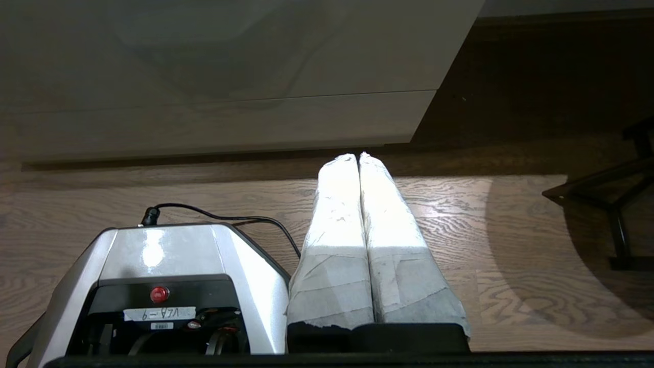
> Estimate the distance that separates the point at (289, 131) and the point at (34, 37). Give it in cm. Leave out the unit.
43.0
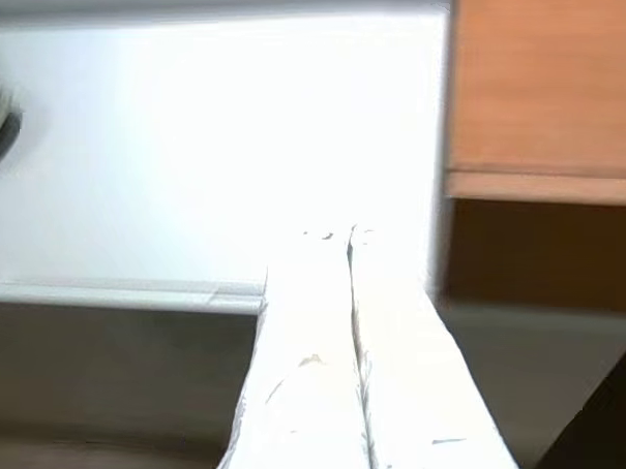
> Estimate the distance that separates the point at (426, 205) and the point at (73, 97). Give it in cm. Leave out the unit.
39.6
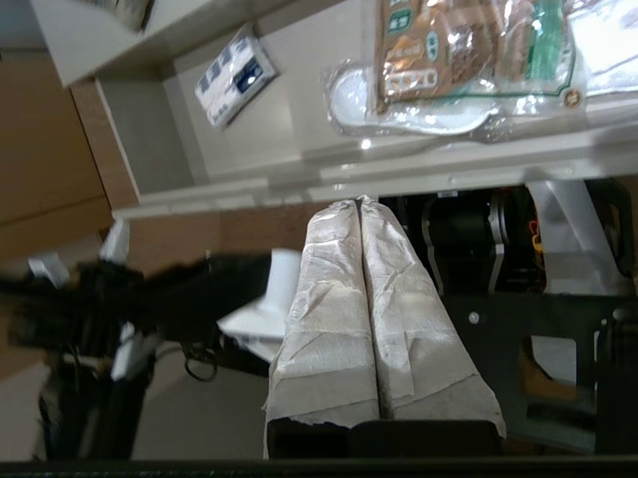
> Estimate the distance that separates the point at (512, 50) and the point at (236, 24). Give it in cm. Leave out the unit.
48.9
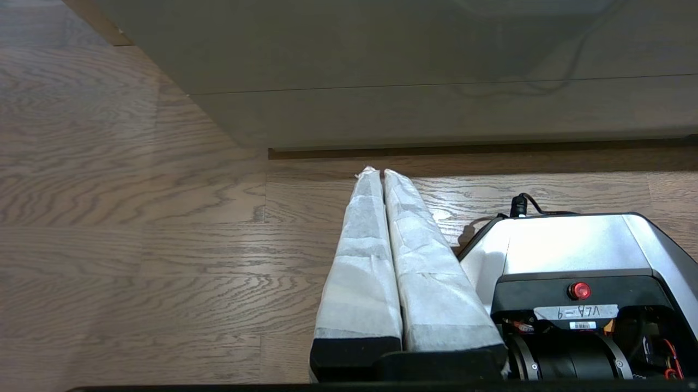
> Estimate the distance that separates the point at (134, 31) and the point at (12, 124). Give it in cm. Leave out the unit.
86.4
